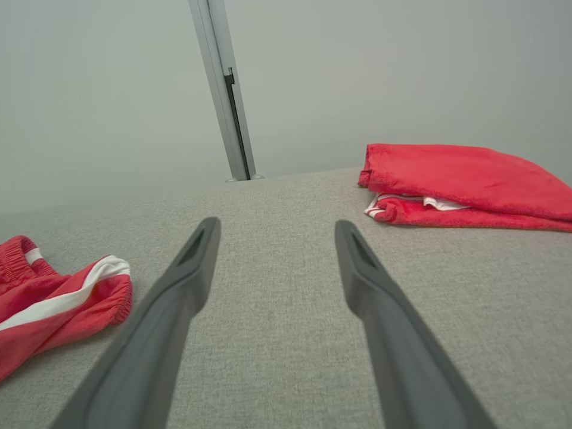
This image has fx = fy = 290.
For the log: distance between pixel (x=81, y=201) and pixel (x=347, y=58)? [inches]
30.7 inches
need distance pixel (x=525, y=370) to pixel (x=8, y=74)
[inches]
38.9 inches
Checking: how far is pixel (x=525, y=370) from my camera right now? [inches]
6.7 inches
distance from camera to pixel (x=327, y=143)? [inches]
27.6 inches
what is distance between pixel (x=327, y=143) and pixel (x=27, y=51)
[inches]
27.5 inches
